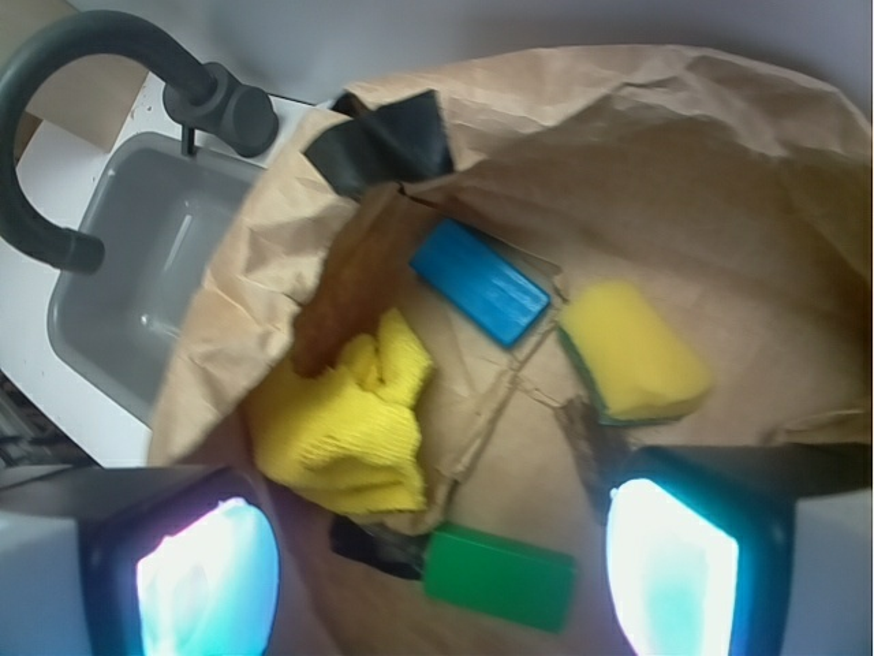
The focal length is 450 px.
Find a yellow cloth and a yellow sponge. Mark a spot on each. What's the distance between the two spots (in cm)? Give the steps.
Yellow cloth: pixel (348, 422), depth ≈ 15.8 cm
Yellow sponge: pixel (631, 354), depth ≈ 16.3 cm
Gap in the image plane ≈ 10.5 cm
Depth gap = 16.3 − 15.8 = 0.5 cm
Distance = √(gap in the image plane² + depth gap²) = √(10.5² + 0.5²) = 10.5 cm
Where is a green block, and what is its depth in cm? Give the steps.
Position in the image: (499, 576)
Edges: (425, 557), (573, 598)
Size in the image = √((573 − 425)² + (598 − 557)²) = 154 px
Real size ≈ 6.3 cm
Distance = focal length × real size ÷ size in the image = 450 × 6.3 ÷ 154 = 18.4 cm
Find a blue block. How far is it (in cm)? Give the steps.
Position in the image: (478, 282)
Edges: (427, 238), (531, 325)
Size in the image = √((531 − 427)² + (325 − 238)²) = 136 px
Real size ≈ 6.2 cm
Distance = focal length × real size ÷ size in the image = 450 × 6.2 ÷ 136 = 20.5 cm
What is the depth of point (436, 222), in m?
0.221
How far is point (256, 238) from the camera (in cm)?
12.5
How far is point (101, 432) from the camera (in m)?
0.306
